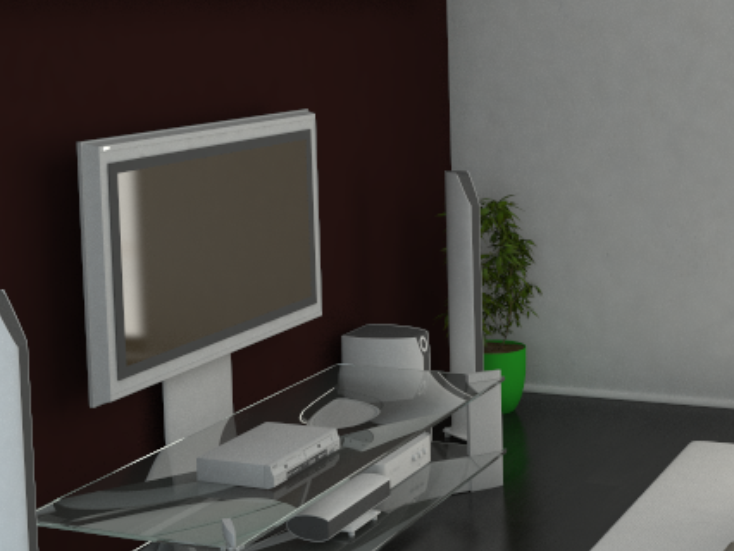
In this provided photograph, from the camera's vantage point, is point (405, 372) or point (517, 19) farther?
point (517, 19)

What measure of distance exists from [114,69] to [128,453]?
1268 mm

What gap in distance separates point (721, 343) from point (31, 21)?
3.79 meters

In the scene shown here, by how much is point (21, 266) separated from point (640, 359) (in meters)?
3.56

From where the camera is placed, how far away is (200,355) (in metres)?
5.14

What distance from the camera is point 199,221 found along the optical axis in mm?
5075

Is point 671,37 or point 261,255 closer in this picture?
point 261,255

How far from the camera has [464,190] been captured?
21.3 feet

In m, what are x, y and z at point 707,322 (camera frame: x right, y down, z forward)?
(1.57, 0.22, 7.07)

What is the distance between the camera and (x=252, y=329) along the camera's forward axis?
5439 millimetres

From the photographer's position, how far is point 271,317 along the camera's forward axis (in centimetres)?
555

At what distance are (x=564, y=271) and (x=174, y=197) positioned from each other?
287 cm

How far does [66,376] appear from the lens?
4.80 meters

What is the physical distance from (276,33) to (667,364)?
258 cm

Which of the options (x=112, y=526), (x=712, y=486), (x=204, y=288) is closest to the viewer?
(x=112, y=526)

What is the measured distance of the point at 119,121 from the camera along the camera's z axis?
16.3ft

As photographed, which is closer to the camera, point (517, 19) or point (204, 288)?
point (204, 288)

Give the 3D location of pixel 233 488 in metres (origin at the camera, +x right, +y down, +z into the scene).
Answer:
(-0.40, 0.64, 4.72)

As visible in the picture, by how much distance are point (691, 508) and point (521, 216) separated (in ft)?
6.90

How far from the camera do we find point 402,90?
694 centimetres

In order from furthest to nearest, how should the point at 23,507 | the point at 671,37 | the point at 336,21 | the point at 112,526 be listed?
the point at 671,37 > the point at 336,21 > the point at 112,526 > the point at 23,507

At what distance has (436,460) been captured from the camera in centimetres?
593

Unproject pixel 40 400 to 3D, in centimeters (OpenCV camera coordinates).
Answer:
(-99, 37, 469)
